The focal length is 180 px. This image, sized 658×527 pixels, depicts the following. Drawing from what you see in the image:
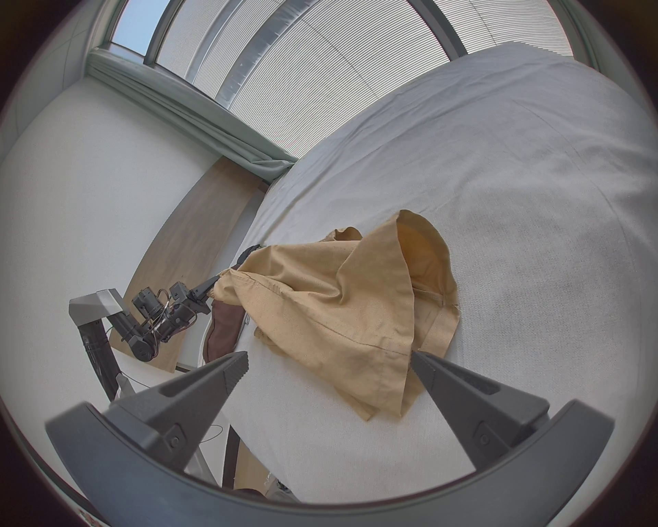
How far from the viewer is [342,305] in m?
0.218

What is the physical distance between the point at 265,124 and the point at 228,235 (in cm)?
81.7

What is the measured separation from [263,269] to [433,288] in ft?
0.984

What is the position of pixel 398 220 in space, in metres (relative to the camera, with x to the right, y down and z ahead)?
(0.064, -0.040, 0.155)

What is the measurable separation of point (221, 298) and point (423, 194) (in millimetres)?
444

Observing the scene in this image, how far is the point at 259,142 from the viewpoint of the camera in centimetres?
107.0

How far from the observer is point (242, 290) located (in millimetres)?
312

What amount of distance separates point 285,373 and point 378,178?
43.7cm

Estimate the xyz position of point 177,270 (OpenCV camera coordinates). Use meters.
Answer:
(-0.850, 0.040, 0.808)

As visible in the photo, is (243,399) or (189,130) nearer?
(243,399)

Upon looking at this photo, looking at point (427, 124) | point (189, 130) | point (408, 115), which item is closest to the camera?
point (427, 124)

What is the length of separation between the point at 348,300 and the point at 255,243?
0.694 metres

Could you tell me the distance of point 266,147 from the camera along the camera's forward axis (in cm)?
110.2

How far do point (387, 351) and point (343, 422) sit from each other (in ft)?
0.422

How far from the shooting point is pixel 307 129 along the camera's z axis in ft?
3.435

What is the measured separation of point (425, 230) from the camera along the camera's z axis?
0.159m

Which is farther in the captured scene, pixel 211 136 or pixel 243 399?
pixel 211 136

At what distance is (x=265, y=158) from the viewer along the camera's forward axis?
115.5cm

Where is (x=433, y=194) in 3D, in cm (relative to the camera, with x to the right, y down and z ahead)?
(16.2, -10.7, 24.0)

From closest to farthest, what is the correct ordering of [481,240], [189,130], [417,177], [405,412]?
[405,412]
[481,240]
[417,177]
[189,130]

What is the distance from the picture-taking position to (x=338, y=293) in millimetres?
229

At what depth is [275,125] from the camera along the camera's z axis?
1013 mm
